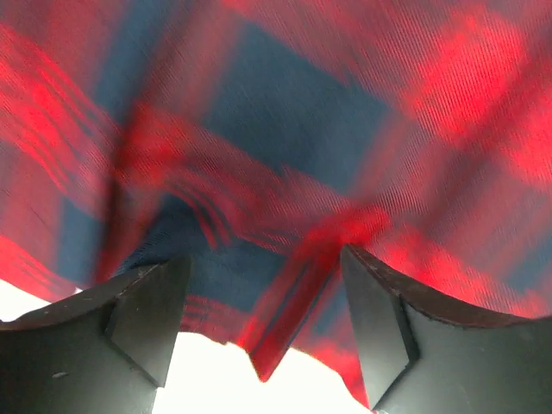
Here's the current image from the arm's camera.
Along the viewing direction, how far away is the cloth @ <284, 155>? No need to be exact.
Approximately 13 cm.

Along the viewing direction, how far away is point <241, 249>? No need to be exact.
Approximately 15 cm.

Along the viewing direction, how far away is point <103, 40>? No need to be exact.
Approximately 11 cm.

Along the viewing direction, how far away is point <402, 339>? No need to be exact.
Approximately 8 cm.

